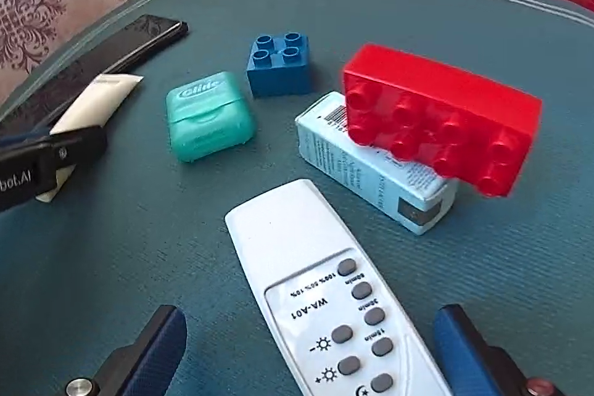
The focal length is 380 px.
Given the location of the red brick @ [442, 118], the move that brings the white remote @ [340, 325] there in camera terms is 3 cm right, 6 cm up and 0 cm back.
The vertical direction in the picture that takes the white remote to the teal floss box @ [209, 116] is up.
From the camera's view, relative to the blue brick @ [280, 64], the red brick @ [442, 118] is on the right.
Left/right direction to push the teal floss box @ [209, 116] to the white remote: right.
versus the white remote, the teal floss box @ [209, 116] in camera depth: farther
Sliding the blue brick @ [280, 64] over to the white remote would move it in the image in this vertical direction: down.
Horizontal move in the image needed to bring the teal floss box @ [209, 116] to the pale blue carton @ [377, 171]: right.
